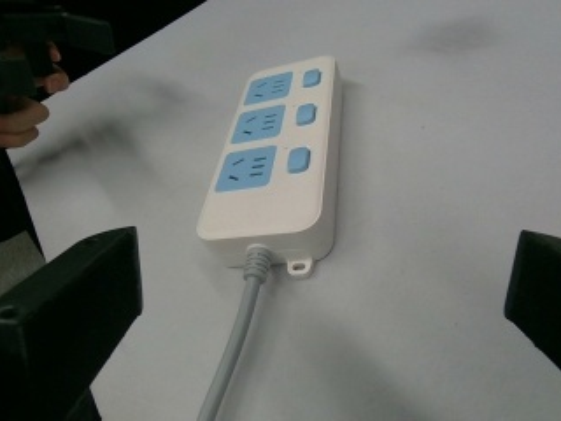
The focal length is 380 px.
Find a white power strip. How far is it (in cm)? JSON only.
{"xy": [269, 204], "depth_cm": 20.0}
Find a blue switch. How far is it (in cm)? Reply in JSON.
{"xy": [298, 164], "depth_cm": 21.0}
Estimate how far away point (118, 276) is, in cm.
8.2
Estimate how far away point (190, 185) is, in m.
0.28
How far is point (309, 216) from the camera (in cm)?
18.7
